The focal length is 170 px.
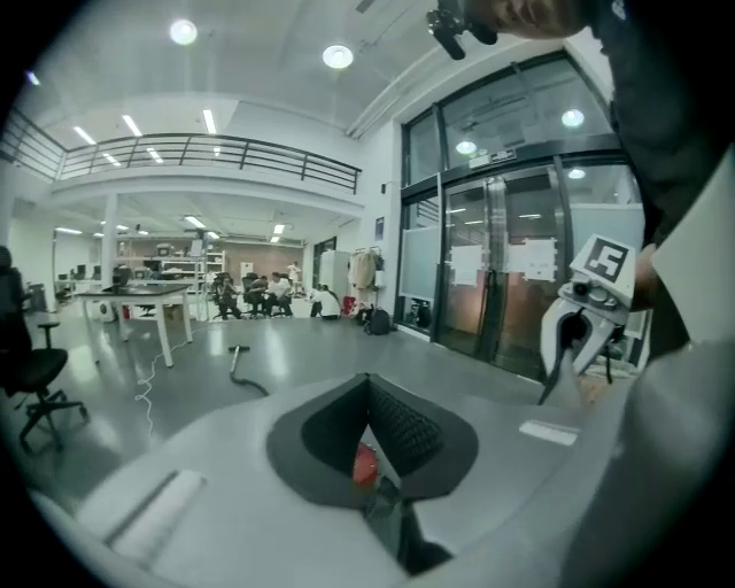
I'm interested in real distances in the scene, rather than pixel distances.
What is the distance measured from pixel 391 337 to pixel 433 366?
40.89 inches

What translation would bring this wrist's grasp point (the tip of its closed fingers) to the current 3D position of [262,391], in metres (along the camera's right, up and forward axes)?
(-0.844, -0.747, 1.036)

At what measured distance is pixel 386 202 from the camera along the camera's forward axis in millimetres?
3169

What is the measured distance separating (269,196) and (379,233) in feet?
7.45

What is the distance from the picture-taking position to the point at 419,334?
2869mm

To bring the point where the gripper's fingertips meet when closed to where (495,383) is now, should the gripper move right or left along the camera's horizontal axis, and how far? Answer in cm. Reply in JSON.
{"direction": "right", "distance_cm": 135.5}

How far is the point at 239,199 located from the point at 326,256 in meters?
2.47

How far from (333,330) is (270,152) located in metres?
3.85

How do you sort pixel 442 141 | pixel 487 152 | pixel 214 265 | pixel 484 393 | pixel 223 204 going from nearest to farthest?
pixel 484 393 → pixel 487 152 → pixel 442 141 → pixel 223 204 → pixel 214 265

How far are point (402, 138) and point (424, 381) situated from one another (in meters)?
4.48

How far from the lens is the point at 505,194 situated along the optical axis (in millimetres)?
1654

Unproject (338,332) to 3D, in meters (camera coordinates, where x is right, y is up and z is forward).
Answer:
(-0.496, -0.710, 2.891)

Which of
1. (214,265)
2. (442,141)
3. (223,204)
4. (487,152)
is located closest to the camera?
(487,152)

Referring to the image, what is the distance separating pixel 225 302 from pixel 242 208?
2.16 metres

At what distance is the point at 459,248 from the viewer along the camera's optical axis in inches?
89.84

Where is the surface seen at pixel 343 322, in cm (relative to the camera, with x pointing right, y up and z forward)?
(-48.7, -65.2, 356.6)

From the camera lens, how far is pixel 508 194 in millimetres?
1630

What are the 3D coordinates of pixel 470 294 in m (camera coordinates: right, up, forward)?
(1.419, -0.049, 2.181)

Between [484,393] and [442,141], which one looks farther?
[442,141]

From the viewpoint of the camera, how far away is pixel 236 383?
1202mm

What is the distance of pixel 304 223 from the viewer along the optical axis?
506.8 cm

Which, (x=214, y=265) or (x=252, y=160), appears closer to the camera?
(x=252, y=160)

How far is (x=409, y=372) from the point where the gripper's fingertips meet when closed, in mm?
1890

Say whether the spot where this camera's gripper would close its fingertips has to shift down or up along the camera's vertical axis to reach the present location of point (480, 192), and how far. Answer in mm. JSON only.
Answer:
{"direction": "up", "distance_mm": 1400}

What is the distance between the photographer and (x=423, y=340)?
9.024 ft

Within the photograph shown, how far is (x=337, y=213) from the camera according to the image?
3685 millimetres

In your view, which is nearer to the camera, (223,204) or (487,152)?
(487,152)
